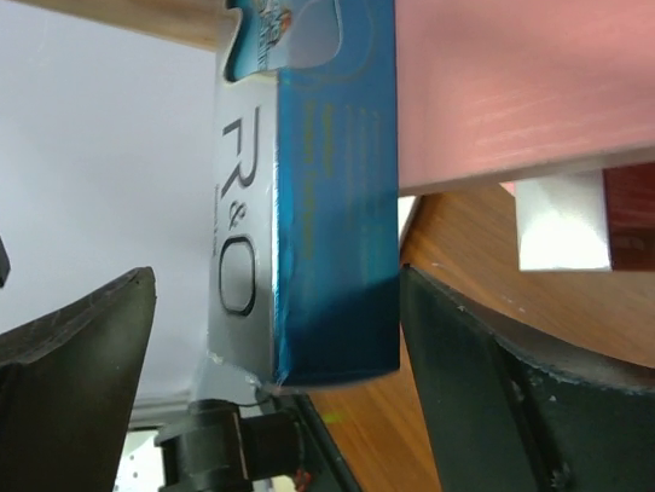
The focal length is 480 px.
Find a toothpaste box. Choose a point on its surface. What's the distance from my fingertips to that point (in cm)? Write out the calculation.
Where the fingertips would meet: pixel (274, 276), depth ≈ 14.9 cm
Toothpaste box: pixel (302, 314), depth ≈ 12.5 cm
Ahead = object depth − fingertip depth = 12.5 − 14.9 = -2.4 cm
Right of the fingertips ≈ 0.8 cm
Down from the fingertips ≈ 0.7 cm
Distance = √(ahead² + right² + down²) = √((-2.4)² + 0.8² + 0.7²) = 2.6 cm
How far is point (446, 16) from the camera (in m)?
0.128
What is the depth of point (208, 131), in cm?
62.1
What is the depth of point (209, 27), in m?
0.206
